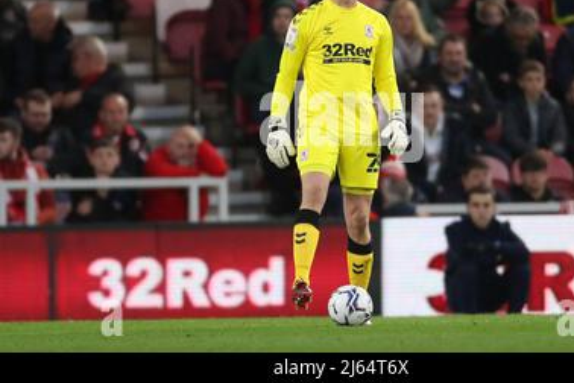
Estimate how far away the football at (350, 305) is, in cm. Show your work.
Opposite edges: (327, 305), (373, 305)
Physical size ≈ 27.5 cm
Size in the image = 373 - 327 = 46 px
Focal length ≈ 2250 px
Distance = focal length × physical size / size in the image = 2250 × 27.5 / 46 = 1345.1 cm
